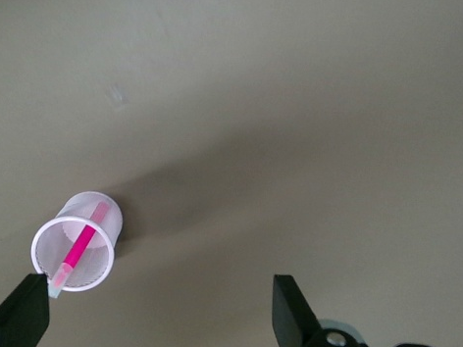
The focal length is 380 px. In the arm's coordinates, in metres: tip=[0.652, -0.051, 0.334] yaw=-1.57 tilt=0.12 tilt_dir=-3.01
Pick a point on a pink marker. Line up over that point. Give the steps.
Pink marker: pixel (79, 247)
Spot straight below the gripper: (174, 134)
Error right in the image ≈ -0.113 m
Error up in the image ≈ -0.119 m
Image right, in the arm's axes = (cos(yaw), sin(yaw)) = (cos(-1.57), sin(-1.57)) = (0.001, -1.000)
Image up, in the arm's axes = (-sin(yaw), cos(yaw)) = (1.000, 0.001)
Move = error right × image right + error up × image up = -0.113 × (0.001, -1.000) + (-0.119) × (1.000, 0.001) = (-0.119, 0.113) m
Target = tip + move = (0.652, -0.051) + (-0.119, 0.113) = (0.533, 0.062) m
Distance to move = √((-0.119)² + 0.113²) = 0.164 m
Lined up before moving (within 0.02 m)? 0.164 ≥ 0.02, so no
